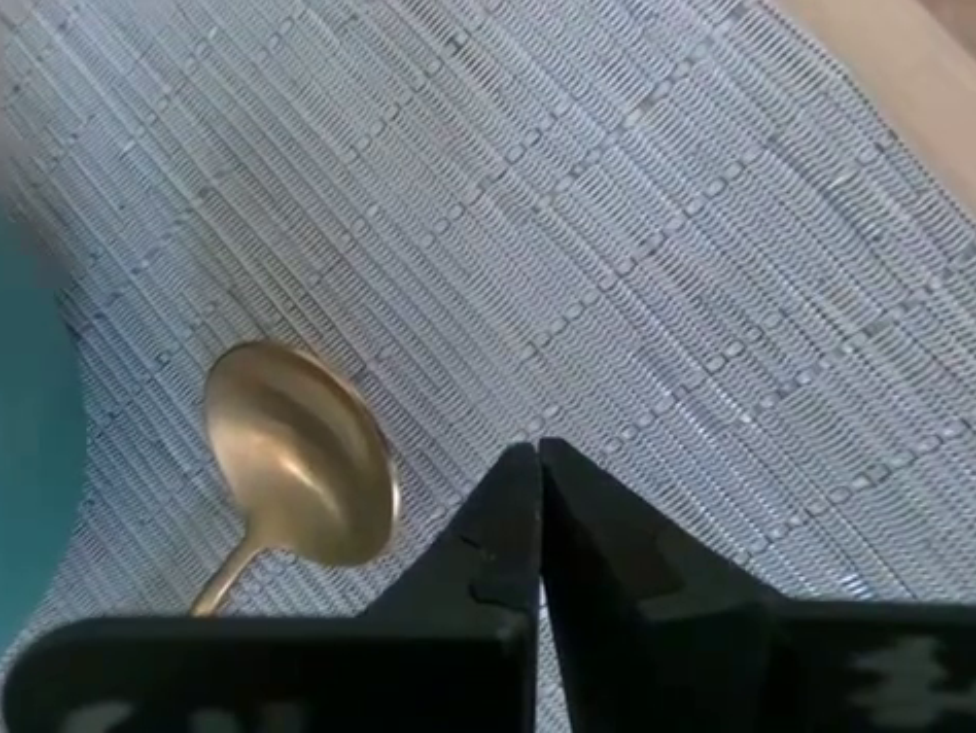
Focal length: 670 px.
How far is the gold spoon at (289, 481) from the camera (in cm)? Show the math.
Real size ≈ 3.8 cm
Edge pixels: (224, 478), (399, 488)
Size in the image = √((399 − 224)² + (488 − 478)²) = 175 px
Distance from the camera = focal length × real size ÷ size in the image = 670 × 3.8 ÷ 175 = 14.5 cm
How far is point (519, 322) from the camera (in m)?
0.135
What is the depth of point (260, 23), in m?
0.145
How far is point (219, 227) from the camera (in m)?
0.152
